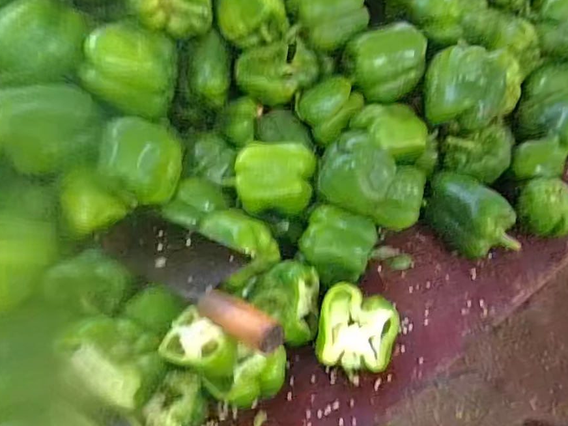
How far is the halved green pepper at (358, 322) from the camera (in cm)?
54.7
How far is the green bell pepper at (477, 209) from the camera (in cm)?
64.7
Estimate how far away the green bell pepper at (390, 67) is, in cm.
65.6
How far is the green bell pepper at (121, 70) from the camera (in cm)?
56.0
